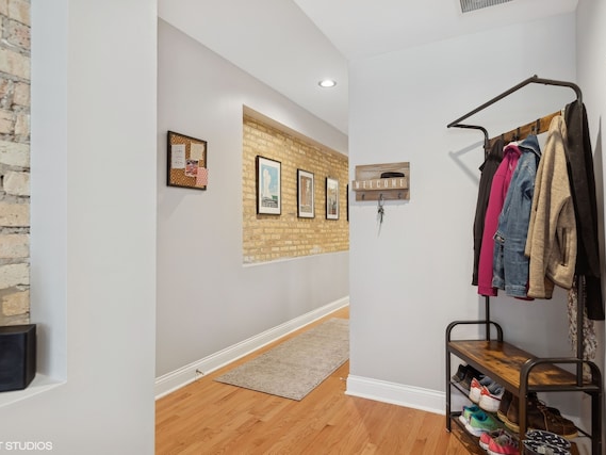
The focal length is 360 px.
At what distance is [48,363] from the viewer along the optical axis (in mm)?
1056

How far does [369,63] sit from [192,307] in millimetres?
2246

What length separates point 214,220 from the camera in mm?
3093

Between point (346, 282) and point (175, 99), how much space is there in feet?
13.2

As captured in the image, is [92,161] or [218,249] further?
[218,249]

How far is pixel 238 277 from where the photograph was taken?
133 inches

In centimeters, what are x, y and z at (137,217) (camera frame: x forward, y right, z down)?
(123, -56, -3)

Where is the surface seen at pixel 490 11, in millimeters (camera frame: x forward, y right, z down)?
(2055, 1068, -1232)

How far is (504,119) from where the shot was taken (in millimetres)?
2190

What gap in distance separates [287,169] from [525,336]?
3.16m

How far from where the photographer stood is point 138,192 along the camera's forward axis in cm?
124

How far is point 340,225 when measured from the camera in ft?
19.7

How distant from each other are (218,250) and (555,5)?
2.80 metres

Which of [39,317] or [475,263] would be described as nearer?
[39,317]

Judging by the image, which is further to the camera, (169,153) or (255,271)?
(255,271)

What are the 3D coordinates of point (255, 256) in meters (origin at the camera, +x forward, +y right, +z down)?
(3.89, -0.52, 0.31)

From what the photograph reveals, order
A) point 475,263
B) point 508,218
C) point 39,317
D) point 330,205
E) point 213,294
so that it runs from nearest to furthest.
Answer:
point 39,317
point 508,218
point 475,263
point 213,294
point 330,205

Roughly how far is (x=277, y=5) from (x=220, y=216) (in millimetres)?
1671

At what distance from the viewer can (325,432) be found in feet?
6.91

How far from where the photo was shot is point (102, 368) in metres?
1.13

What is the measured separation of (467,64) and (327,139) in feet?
9.68

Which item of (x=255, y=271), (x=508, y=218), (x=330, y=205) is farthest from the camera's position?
(x=330, y=205)

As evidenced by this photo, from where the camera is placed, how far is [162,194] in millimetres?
2576
